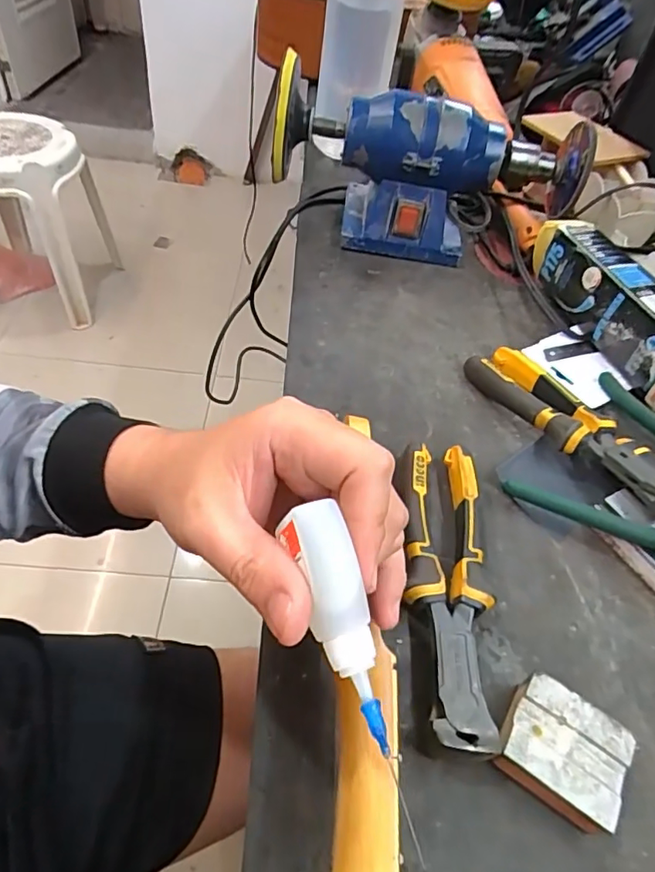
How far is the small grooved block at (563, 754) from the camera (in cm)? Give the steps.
Edges: (507, 711), (622, 791)
Real size parallel to the image plane ≈ 7.6 cm
Size in pixels = √((622 − 507)² + (791 − 711)²) = 140 px
Focal length ≈ 540 px
Depth = focal length × real size / size in pixels = 540 × 7.6 / 140 = 29.3 cm
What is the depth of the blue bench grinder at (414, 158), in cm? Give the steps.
Edges: (273, 127), (577, 201)
Real size parallel to the image plane ≈ 33.9 cm
Size in pixels = √((577 − 273)² + (201 − 127)²) = 313 px
Depth = focal length × real size / size in pixels = 540 × 33.9 / 313 = 58.5 cm
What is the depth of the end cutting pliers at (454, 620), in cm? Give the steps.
Edges: (450, 448), (476, 754)
Real size parallel to the image plane ≈ 20.0 cm
Size in pixels = √((476 − 450)² + (754 − 448)²) = 307 px
Depth = focal length × real size / size in pixels = 540 × 20.0 / 307 = 35.2 cm
